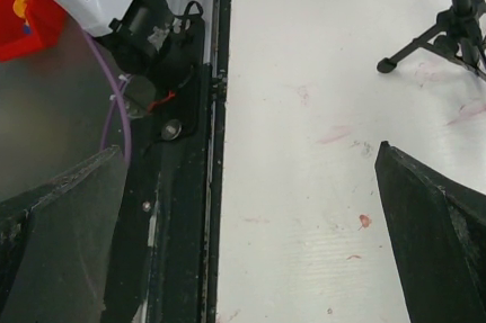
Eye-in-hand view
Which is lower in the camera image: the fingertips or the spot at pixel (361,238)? the spot at pixel (361,238)
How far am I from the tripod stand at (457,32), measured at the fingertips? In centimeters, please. 29.6
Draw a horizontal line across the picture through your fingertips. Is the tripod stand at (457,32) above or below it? above
